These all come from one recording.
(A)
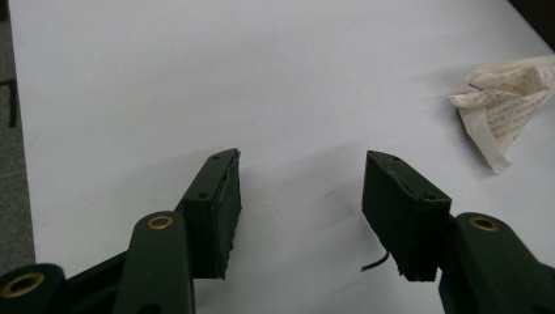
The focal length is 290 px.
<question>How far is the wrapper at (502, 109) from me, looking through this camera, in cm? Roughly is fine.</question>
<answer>11cm</answer>
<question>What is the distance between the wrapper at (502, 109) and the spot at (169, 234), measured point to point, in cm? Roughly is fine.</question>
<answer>13cm</answer>
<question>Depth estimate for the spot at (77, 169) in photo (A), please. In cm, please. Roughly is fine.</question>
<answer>11cm</answer>
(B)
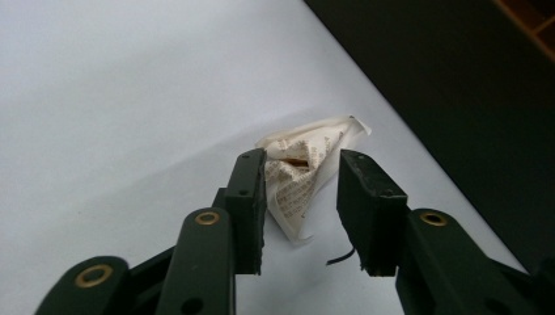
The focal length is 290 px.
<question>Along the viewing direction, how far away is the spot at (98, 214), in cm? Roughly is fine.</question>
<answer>11cm</answer>
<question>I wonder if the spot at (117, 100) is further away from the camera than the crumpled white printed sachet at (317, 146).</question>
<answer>yes</answer>
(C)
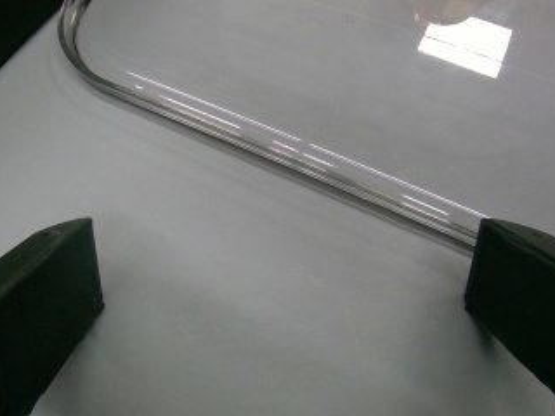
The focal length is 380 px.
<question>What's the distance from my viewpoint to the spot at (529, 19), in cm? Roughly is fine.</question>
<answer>20cm</answer>
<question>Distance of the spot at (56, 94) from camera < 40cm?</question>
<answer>yes</answer>
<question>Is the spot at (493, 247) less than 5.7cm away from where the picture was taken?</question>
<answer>no</answer>
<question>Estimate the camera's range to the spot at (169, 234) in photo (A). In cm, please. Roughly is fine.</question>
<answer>6cm</answer>
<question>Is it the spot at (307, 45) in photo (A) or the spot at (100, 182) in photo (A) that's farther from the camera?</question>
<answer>the spot at (307, 45) in photo (A)</answer>
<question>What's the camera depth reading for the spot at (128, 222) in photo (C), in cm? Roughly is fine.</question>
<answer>15cm</answer>
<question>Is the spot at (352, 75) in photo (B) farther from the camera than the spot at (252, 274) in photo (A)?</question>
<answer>yes</answer>
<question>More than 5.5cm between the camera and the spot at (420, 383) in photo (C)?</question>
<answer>yes</answer>
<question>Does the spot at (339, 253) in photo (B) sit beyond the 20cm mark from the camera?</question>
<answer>no</answer>
